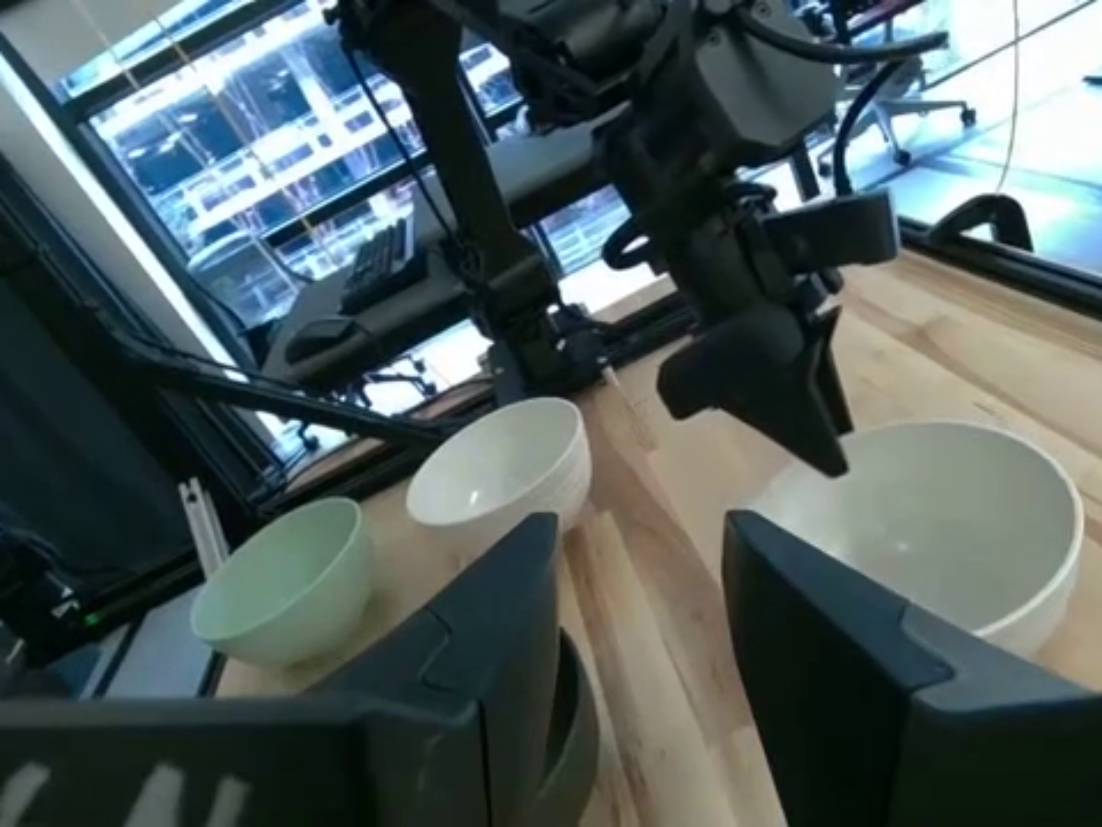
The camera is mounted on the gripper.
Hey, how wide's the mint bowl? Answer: 5.6 inches
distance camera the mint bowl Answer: 25.0 inches
